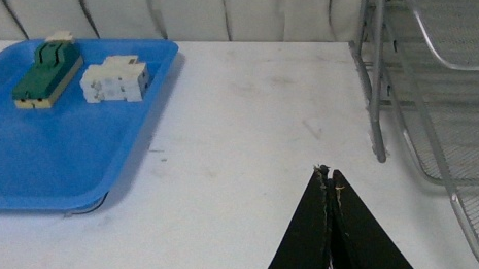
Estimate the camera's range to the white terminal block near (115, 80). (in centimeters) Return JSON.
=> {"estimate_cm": 54.5}
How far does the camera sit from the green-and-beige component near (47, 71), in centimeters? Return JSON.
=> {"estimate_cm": 57.3}
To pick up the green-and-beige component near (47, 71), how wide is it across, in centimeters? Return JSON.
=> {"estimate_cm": 5.9}
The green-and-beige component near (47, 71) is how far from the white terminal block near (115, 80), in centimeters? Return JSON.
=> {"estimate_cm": 11.2}
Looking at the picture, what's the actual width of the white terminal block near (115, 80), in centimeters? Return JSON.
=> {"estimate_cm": 8.5}
